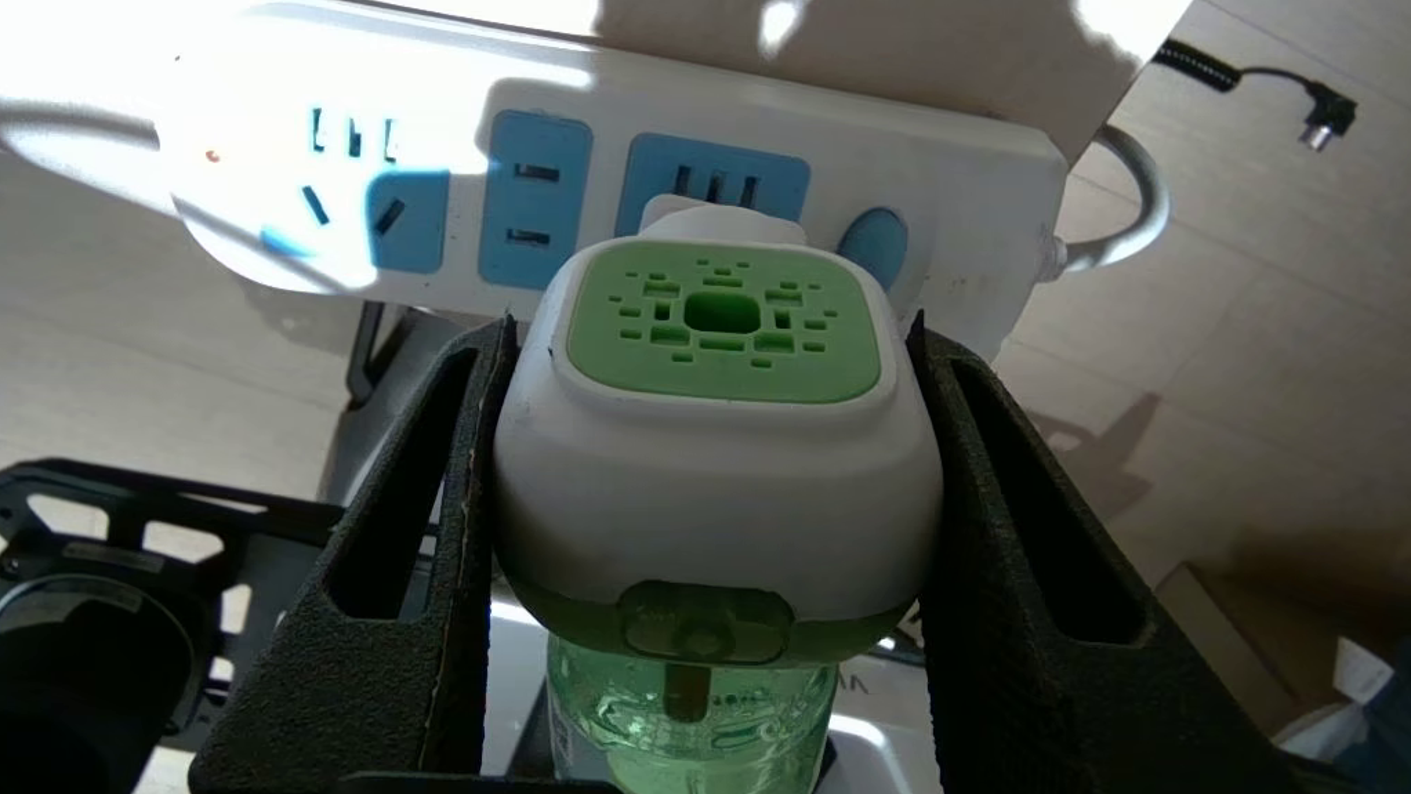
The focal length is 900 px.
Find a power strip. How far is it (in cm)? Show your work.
Location: (407, 149)
Edge pixels: (158, 117), (1037, 272)
Size in the image = sqrt((1037 - 158)^2 + (272 - 117)^2) = 893 px
Real size ≈ 19.2 cm
Distance = focal length * real size / size in the image = 900 * 19.2 / 893 = 19.4 cm
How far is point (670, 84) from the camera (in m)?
0.180
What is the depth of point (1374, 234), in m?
1.004
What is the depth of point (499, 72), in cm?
18.0
